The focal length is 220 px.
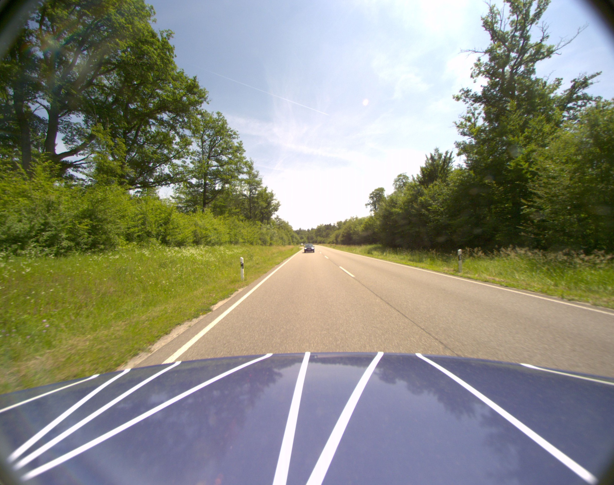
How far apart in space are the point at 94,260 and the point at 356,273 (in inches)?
453

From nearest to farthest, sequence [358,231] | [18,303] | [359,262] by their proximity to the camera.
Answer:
[18,303]
[359,262]
[358,231]

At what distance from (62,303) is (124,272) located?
256 centimetres

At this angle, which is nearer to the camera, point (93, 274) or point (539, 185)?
point (93, 274)

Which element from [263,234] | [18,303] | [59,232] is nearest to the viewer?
[18,303]

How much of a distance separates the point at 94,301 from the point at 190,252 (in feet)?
24.2

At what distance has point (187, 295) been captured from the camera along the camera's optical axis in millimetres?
7804

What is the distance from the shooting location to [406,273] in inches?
424

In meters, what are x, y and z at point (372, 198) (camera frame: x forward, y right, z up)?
(71.94, 21.64, 15.55)

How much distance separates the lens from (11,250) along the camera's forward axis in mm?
6802

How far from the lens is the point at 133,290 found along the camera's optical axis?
25.2 ft

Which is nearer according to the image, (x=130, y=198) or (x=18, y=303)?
(x=18, y=303)

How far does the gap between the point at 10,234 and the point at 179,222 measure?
310 inches

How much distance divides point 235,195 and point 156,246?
39.6m

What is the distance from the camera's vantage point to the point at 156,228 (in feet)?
45.1

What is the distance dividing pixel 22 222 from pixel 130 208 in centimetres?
582

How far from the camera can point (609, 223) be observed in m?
9.32

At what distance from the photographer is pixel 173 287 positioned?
8.67 metres

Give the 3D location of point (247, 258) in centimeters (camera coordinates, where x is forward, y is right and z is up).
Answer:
(2130, -596, -132)

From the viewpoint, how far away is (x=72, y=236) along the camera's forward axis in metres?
8.47

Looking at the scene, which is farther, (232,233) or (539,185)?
(232,233)

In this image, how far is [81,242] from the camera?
8.81m

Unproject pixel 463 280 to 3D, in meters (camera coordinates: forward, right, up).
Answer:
(8.51, 6.15, -1.42)
